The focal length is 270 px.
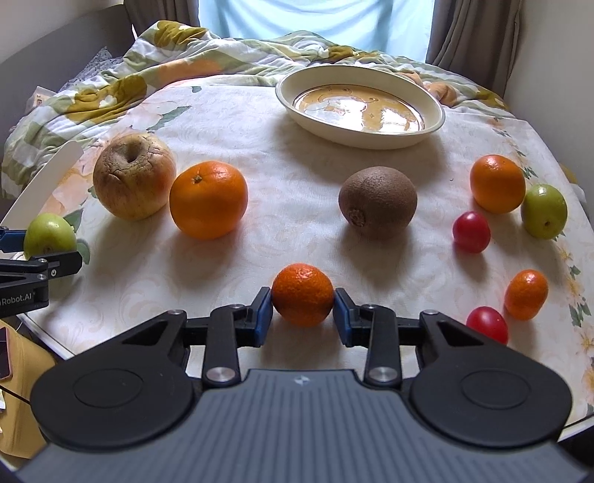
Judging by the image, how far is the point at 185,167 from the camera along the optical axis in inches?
9.68

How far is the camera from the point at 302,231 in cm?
20.0

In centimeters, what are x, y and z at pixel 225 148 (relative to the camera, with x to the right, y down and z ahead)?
(-7.5, -8.0, 26.3)

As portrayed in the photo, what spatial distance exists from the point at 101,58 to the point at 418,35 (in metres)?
1.665

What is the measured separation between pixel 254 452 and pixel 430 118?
336mm

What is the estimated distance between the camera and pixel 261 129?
0.936 feet

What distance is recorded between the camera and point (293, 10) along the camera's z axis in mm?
1151

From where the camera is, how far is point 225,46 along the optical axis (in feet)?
2.535

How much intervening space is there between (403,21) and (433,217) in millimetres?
1470

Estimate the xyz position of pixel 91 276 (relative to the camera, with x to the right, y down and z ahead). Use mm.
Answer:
(-163, 37, 169)

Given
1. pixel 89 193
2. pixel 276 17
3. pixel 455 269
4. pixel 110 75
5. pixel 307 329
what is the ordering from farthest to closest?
pixel 276 17
pixel 110 75
pixel 89 193
pixel 455 269
pixel 307 329

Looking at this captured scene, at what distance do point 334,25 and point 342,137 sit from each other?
1388mm

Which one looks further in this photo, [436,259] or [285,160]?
[285,160]

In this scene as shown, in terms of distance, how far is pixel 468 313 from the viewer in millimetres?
157

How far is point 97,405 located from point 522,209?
305mm

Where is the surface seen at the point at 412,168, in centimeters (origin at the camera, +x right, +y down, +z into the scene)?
(10.8, -5.7, 24.9)

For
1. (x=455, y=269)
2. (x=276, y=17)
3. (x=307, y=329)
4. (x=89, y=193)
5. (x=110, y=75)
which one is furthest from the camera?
(x=276, y=17)

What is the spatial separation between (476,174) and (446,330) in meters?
0.192

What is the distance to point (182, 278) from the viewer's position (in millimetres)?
173

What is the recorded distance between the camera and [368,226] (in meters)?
0.179

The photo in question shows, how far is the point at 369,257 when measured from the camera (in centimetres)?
18.6

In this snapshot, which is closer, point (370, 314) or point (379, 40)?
point (370, 314)
